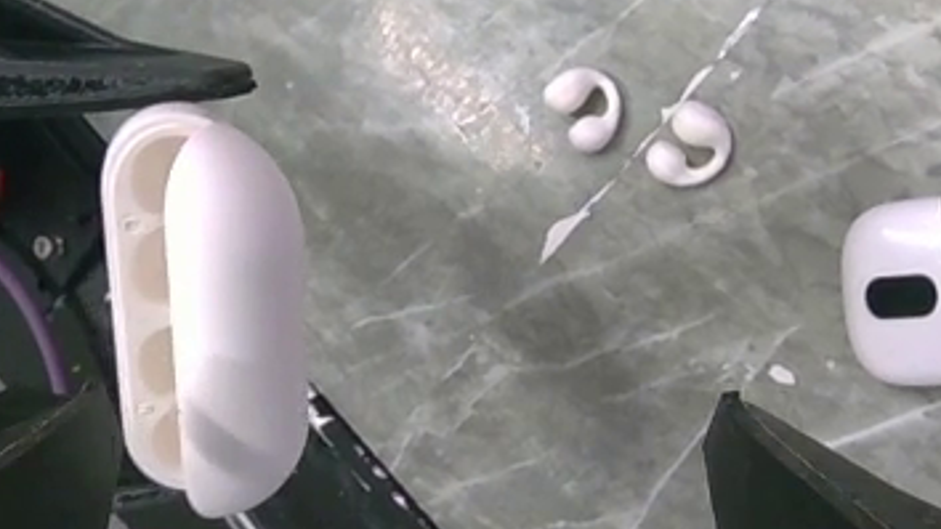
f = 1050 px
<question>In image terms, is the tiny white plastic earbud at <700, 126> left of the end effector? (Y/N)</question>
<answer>N</answer>
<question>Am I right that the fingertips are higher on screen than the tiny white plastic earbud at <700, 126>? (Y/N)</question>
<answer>N.</answer>
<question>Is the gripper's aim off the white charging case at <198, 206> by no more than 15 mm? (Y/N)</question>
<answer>N</answer>
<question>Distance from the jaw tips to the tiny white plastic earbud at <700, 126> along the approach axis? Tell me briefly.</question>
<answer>170 mm.</answer>
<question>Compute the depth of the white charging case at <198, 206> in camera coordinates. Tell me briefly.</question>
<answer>Roughly 162 mm.</answer>
